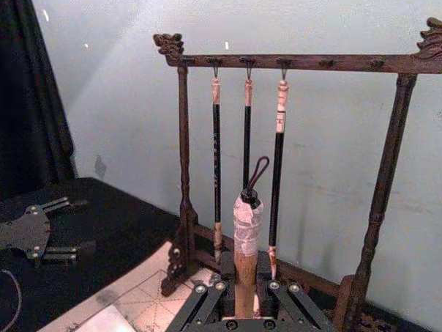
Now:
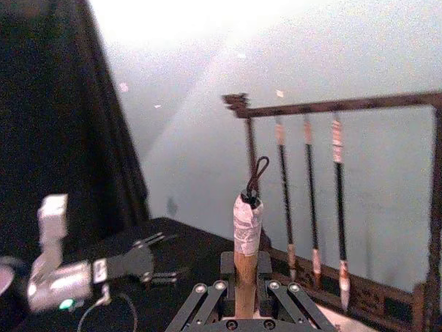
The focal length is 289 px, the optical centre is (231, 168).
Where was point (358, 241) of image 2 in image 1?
[292, 222]
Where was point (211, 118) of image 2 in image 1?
[145, 66]
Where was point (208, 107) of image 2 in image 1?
[142, 52]
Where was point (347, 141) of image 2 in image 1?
[292, 107]
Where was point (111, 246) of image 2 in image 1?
[19, 207]
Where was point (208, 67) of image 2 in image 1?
[144, 0]
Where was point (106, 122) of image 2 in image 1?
[20, 56]
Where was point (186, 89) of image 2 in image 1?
[117, 26]
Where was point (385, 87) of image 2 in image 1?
[343, 48]
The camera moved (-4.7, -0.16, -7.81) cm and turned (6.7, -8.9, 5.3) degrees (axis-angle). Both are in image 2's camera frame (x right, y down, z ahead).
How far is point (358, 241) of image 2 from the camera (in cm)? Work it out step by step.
In image 1: (292, 222)
Lens distortion: small
Corrected for the turn = (292, 222) rotated by (-6.7, 8.9, -5.3) degrees = (350, 253)
Shift in y = 253 - 241 = 12 px
Pixels from centre = 253 - 168 = 85 px
Depth = (focal length * move down - pixels from centre * move ahead) / shift = (289 * (-0.16) - 85 * (-7.81)) / 12 = (-46.24 - (-663.85)) / 12 = 617.61 / 12 = 51.5 cm
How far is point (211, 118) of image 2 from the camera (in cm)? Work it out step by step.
In image 1: (145, 66)
Lens distortion: small
Corrected for the turn = (145, 66) rotated by (-6.7, 8.9, -5.3) degrees = (187, 111)
Shift in x = 187 - 211 = -24 px
Pixels from centre = 187 - 231 = -44 px
Depth = (focal length * move right - pixels from centre * move ahead) / shift = (289 * (-4.7) - (-44) * (-7.81)) / (-24) = (-1358.3 - 343.64) / (-24) = -1701.94 / (-24) = 70.9 cm
